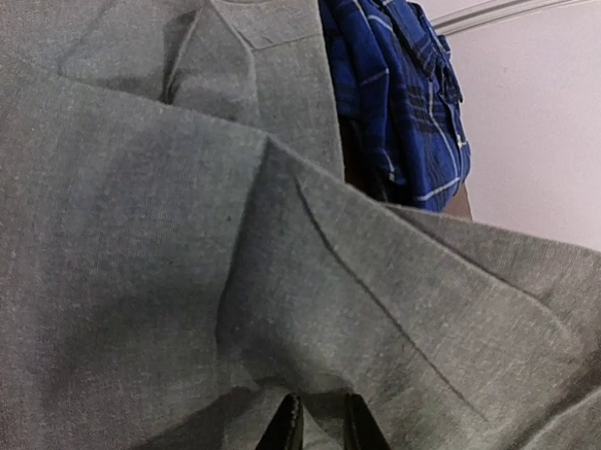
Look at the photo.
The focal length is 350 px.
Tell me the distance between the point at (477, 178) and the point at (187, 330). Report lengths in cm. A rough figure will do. Approx. 56 cm
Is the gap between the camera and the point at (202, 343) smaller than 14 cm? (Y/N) Y
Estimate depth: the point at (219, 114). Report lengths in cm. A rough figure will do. Approx. 10 cm
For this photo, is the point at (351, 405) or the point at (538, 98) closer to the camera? The point at (351, 405)
